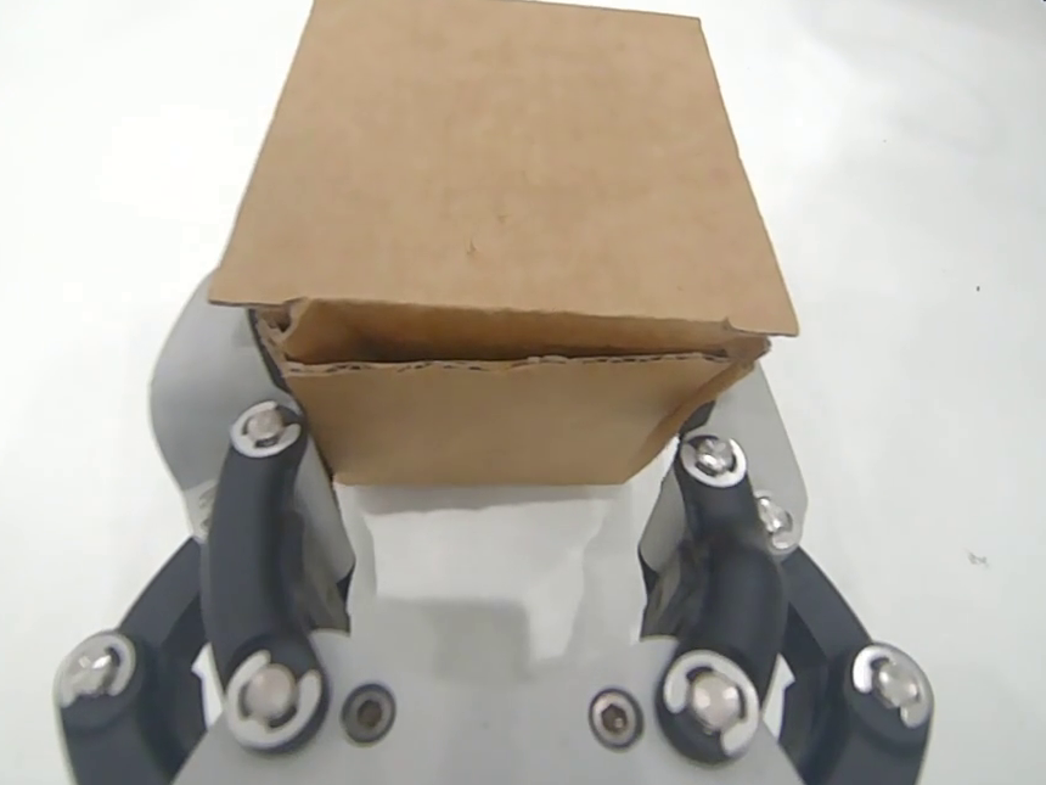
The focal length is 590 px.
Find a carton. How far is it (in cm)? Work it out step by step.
Location: (499, 205)
Edges: (233, 228), (778, 262)
Size in the image = √((778 - 233)² + (262 - 228)²) = 546 px
Real size ≈ 8.1 cm
Distance from the camera = focal length × real size / size in the image = 590 × 8.1 / 546 = 8.8 cm
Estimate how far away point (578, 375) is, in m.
0.090
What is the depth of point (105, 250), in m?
0.178
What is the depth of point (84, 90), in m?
0.208
